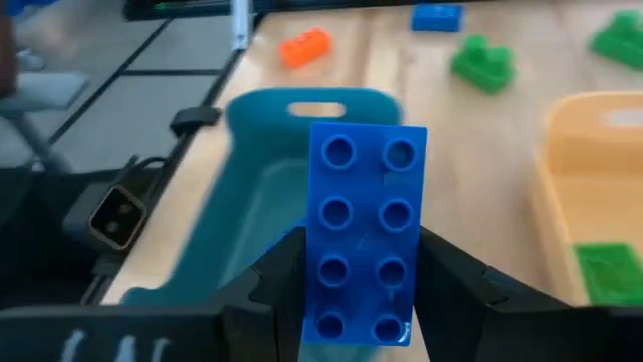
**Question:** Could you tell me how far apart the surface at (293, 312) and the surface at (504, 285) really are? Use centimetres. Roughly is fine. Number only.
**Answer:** 5

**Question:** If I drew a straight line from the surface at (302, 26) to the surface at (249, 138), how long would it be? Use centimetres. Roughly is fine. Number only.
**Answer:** 28

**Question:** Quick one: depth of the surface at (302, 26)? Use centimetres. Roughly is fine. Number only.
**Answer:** 49

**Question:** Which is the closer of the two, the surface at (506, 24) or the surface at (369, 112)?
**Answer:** surface at (369, 112)

